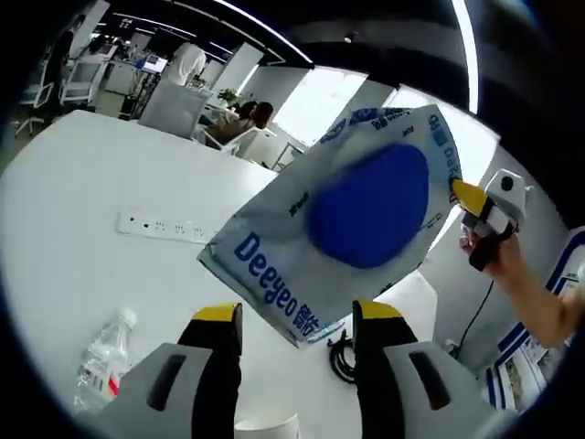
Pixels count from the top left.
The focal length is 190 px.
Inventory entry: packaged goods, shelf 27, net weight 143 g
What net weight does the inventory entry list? 143 g
Farther one, the spot at pixel column 230, row 72 or the spot at pixel column 173, row 152? the spot at pixel column 230, row 72
What is the distance between the camera and the spot at pixel column 309, row 108? The depth is 3.504 meters.
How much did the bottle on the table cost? The photo can't tell me that.
Is the power strip at column 164, row 227 more in the foreground than the spot at pixel column 324, row 162? (Y/N) N.
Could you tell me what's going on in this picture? In an office, a hand-held gripper at the right holds up a pale plastic package with blue printing above a white table, while people sit and stand in the background.
For this image, determine the depth of the spot at pixel column 247, row 355. Roughly 0.222 meters.
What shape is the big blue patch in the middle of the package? Roughly oval
